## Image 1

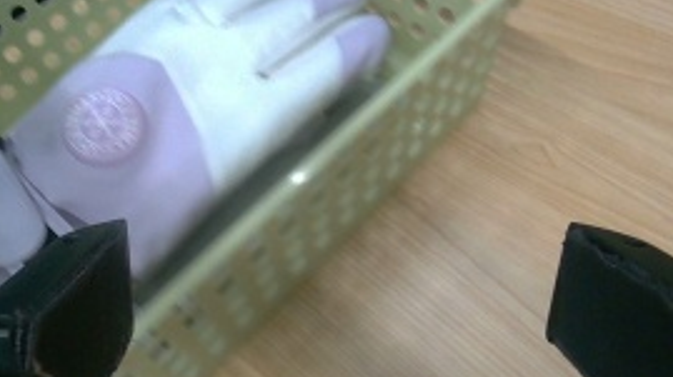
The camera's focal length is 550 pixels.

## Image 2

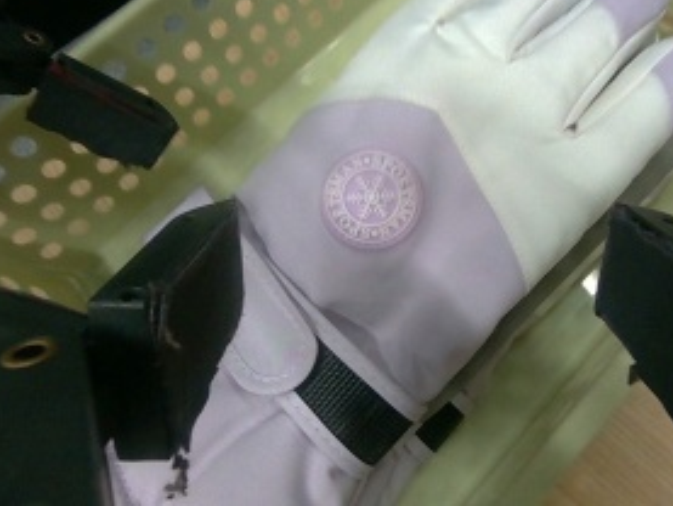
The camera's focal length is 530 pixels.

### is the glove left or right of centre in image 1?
left

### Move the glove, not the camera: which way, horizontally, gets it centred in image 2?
left

